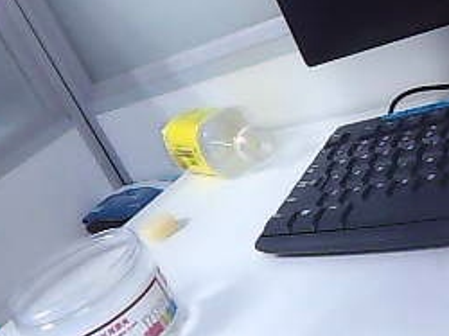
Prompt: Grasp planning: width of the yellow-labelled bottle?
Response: 2.3 inches

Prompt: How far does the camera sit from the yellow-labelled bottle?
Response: 29.3 inches

